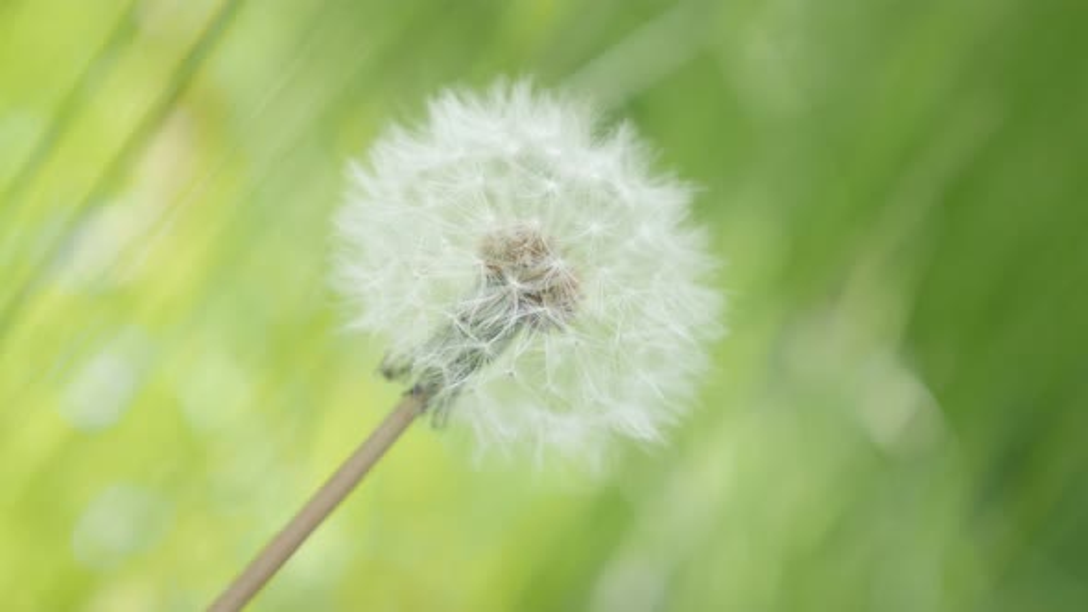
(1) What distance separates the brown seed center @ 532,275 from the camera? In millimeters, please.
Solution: About 178 mm.
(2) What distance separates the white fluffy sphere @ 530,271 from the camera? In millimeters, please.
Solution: About 178 mm.
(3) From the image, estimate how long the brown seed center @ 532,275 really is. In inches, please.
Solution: About 0.5 in.
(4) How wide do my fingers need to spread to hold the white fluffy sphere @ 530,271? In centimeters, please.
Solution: About 4.6 cm.
